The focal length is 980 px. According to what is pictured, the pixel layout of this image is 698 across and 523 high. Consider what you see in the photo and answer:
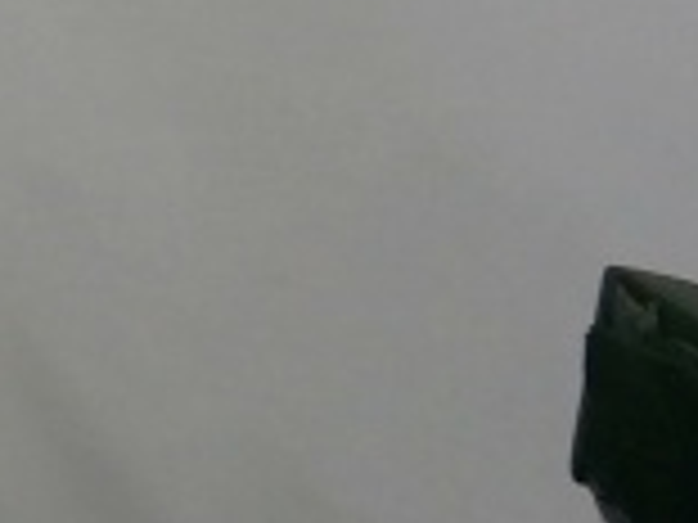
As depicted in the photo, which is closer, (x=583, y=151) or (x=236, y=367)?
(x=236, y=367)

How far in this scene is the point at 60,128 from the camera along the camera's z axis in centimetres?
20.3

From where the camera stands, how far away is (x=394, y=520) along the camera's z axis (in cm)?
19.3

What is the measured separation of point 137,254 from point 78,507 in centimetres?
5.2

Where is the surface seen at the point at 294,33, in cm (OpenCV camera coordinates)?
(-1.3, -5.2, 22.9)

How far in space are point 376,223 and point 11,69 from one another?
0.281 ft

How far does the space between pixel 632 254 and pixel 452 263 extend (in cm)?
4.0

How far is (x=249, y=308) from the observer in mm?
201

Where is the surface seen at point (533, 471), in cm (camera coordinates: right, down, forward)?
(3.5, 4.1, 20.5)

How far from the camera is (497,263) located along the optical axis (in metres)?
0.220

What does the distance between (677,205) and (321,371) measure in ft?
0.301

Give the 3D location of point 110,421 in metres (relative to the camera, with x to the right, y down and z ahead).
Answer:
(-0.046, 0.031, 0.184)

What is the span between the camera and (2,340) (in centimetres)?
18.3

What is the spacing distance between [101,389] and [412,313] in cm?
6.6

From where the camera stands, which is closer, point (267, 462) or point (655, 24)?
point (267, 462)

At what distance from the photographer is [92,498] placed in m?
0.177

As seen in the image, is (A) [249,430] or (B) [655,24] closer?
(A) [249,430]

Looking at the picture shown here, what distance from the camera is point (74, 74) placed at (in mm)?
209

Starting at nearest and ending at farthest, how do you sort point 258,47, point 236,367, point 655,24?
1. point 236,367
2. point 258,47
3. point 655,24

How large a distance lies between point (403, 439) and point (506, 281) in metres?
0.043

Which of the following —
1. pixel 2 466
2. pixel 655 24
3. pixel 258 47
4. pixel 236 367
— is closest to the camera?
pixel 2 466

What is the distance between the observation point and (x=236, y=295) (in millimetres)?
201

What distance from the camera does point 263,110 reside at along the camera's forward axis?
8.61 inches
